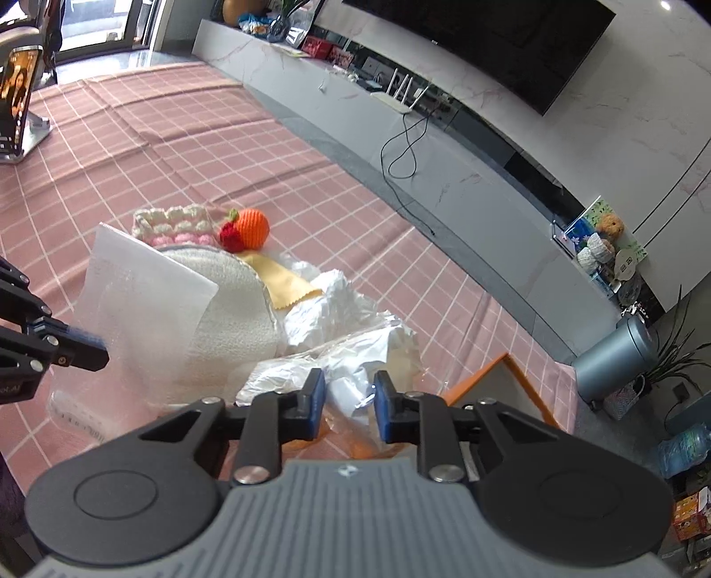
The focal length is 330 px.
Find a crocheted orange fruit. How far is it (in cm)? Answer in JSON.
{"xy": [253, 225], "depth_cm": 32.4}
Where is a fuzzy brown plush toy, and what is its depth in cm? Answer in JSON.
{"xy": [611, 225], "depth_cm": 115.1}
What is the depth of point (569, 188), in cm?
128.2
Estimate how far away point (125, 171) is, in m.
0.34
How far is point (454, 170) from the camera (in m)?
1.34
